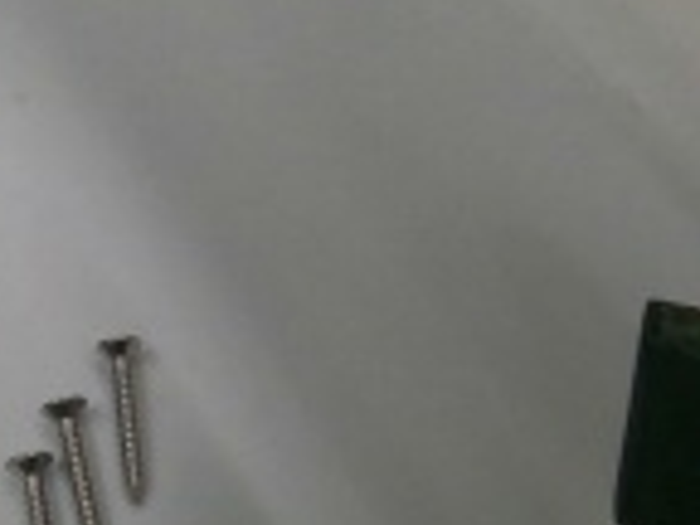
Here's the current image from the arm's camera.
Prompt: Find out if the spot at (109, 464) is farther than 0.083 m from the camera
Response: yes

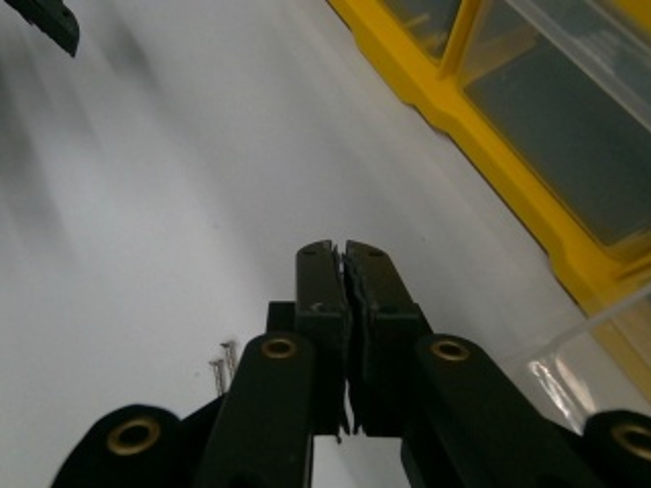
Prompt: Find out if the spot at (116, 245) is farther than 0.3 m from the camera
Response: no

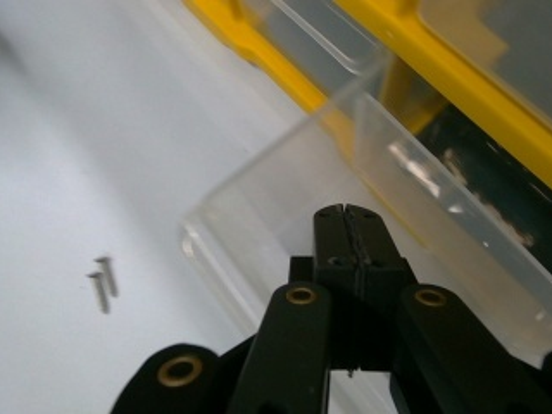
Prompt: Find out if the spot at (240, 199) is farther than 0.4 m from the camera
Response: no

